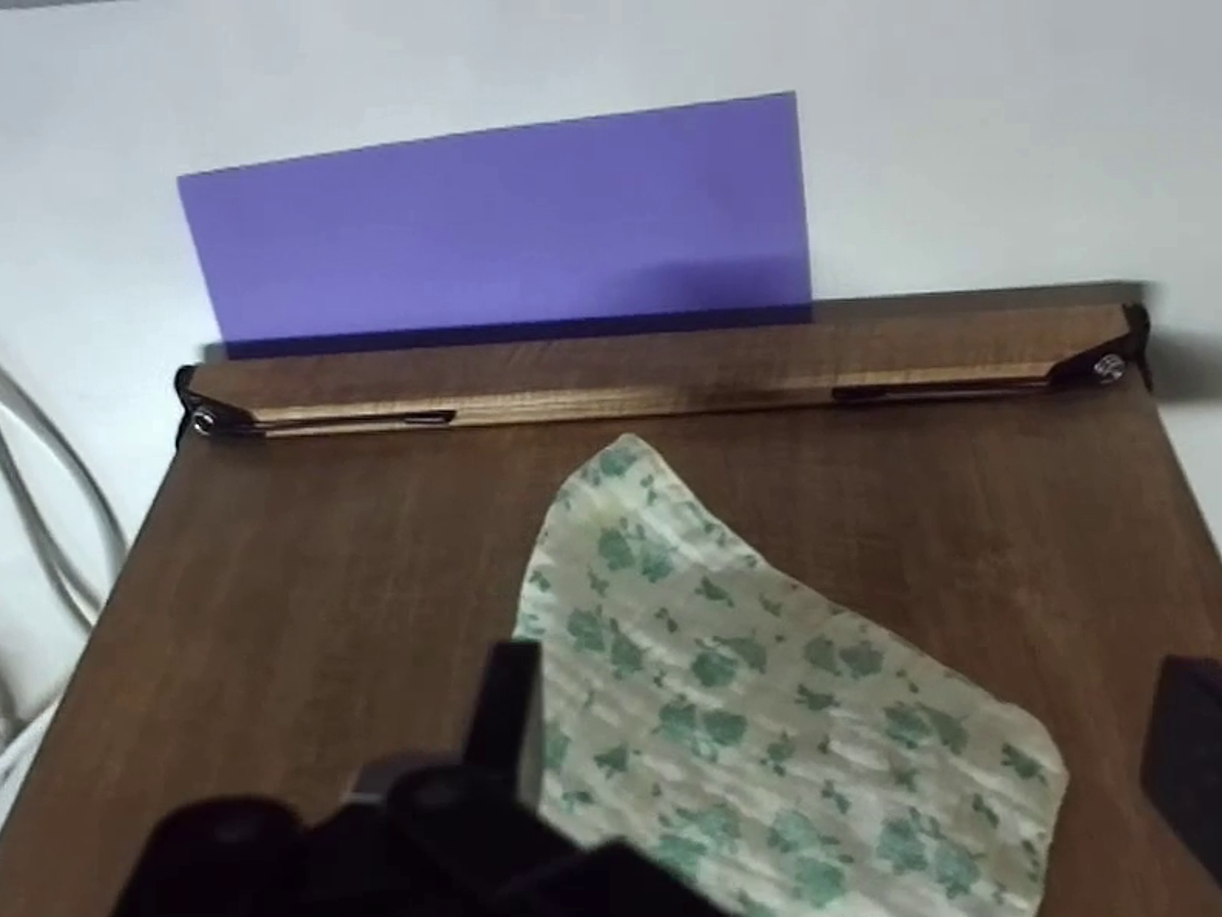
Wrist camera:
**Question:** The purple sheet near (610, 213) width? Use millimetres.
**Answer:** 78 millimetres

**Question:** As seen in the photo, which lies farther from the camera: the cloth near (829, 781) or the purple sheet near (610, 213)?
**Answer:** Looks like the purple sheet.

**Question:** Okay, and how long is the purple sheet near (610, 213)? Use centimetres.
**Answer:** Looks like 25.8 centimetres.

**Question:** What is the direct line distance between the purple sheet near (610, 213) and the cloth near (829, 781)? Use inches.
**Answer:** About 10.4 inches apart.

